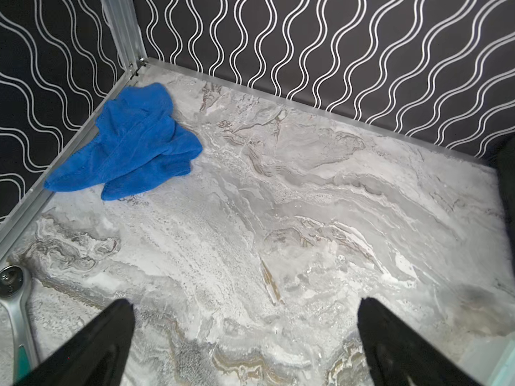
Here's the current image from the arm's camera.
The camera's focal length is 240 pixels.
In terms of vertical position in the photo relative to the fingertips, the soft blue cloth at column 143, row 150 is further up.
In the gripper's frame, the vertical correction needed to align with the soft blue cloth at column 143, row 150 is 23 millimetres down.
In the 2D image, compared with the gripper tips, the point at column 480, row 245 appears higher.
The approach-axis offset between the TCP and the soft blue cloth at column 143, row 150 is 238 millimetres.
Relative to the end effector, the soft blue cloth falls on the left.
